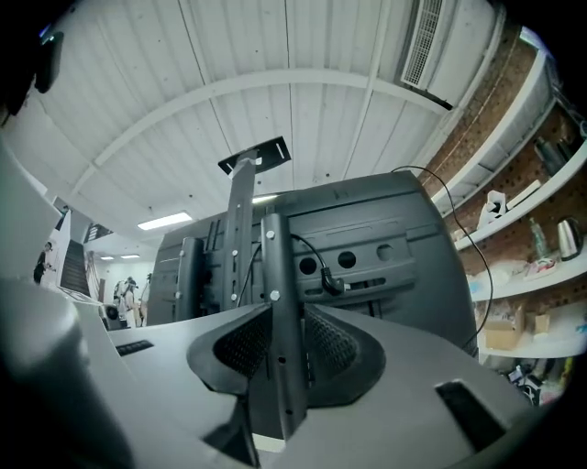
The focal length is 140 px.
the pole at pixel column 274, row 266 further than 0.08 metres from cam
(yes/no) yes
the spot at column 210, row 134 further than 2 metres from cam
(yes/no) no
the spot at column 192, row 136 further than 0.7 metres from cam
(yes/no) yes
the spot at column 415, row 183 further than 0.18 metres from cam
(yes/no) yes
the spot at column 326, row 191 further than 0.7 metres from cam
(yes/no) no
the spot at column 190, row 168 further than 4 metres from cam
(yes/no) no
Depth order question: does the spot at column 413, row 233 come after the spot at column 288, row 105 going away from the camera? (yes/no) no
